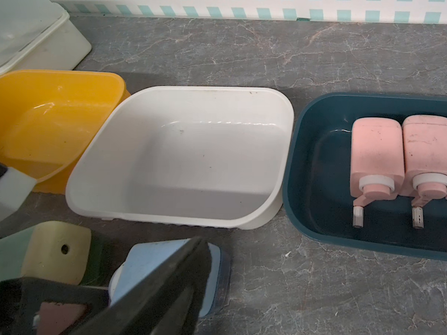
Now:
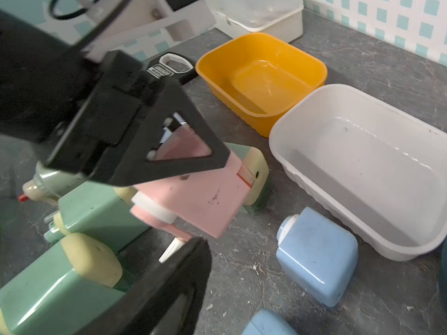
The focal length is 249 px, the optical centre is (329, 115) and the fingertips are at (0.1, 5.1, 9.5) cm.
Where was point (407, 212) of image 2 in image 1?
[264, 174]
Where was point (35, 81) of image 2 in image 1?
out of view
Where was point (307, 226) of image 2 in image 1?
[138, 265]
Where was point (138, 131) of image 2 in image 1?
out of view
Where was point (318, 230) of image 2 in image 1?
[152, 261]
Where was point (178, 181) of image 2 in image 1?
out of view
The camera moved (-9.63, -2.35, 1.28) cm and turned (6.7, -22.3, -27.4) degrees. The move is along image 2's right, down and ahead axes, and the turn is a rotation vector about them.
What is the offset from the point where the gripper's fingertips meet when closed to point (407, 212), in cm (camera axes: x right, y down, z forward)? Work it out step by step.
Same point in image 1: (264, 174)
Lens distortion: small
Without the rotation = (264, 174) rotated by (-6.7, 22.3, 27.4) degrees = (332, 188)
Disparity in x = 332 − 407 = -75 px
Pixels from centre = 332 − 329 = 3 px
Depth = (focal length × move right − pixels from centre × move ahead) / disparity = (249 × (-9.63) − 3 × 1.28) / (-75) = (-2397.87 − 3.84) / (-75) = -2401.71 / (-75) = 32.0 cm
Right of the camera ≈ 10.0 cm
Down from the camera ≈ 11.7 cm
From the fingertips = (right, down, depth) − fingertips = (10.0, 11.7, 32.0) − (0.1, 5.1, 9.5) = (9.9, 6.6, 22.5) cm
Would closing now pinch that exact spot? no
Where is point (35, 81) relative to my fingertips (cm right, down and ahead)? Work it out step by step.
Same point in image 1: out of view, so can't triangulate
Depth by eye ≈ 13.4 cm
Right of the camera ≈ -15.9 cm
Down from the camera ≈ -1.7 cm
From the fingertips = (right, down, depth) − fingertips = (-15.9, -1.7, 13.4) − (0.1, 5.1, 9.5) = (-16.0, -6.8, 3.9) cm
Would closing now pinch that exact spot? no
